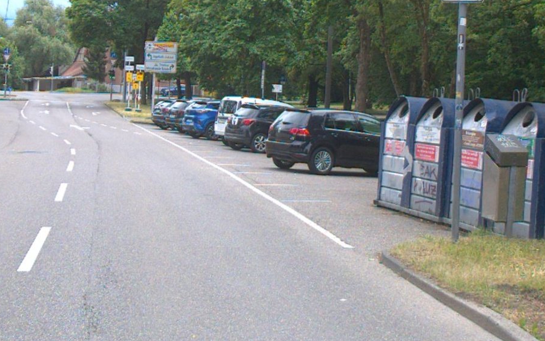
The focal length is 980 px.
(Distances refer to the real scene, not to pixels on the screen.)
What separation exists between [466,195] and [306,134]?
913 cm

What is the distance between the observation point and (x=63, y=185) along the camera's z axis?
17642mm

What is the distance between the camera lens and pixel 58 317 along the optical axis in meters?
6.95

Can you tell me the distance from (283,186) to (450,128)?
5140 mm

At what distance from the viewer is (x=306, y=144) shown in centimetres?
2204

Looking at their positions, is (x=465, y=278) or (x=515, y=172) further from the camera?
(x=515, y=172)

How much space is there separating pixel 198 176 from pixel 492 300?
12803 mm

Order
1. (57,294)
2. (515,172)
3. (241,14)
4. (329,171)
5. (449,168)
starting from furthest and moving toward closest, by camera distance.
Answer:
(241,14)
(329,171)
(449,168)
(515,172)
(57,294)

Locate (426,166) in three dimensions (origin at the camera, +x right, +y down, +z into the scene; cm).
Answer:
(218, -7, 1411)

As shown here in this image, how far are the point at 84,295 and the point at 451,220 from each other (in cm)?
689

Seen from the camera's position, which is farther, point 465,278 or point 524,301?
point 465,278

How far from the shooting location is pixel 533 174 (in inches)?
463

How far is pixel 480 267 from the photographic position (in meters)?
8.41

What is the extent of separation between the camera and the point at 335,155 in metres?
22.5

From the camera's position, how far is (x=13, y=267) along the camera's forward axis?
9057mm

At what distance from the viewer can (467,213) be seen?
13.1 metres

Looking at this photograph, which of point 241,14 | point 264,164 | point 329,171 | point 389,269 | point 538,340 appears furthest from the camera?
point 241,14

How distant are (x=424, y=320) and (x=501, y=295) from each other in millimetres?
692

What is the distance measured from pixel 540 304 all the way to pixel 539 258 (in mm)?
1762

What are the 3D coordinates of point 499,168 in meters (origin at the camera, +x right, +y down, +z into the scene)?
(2.37, -0.03, 10.44)

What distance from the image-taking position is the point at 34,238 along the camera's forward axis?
36.1ft

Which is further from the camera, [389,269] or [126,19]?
[126,19]

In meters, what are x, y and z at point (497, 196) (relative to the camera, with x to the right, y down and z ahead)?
(2.35, 0.25, 10.49)
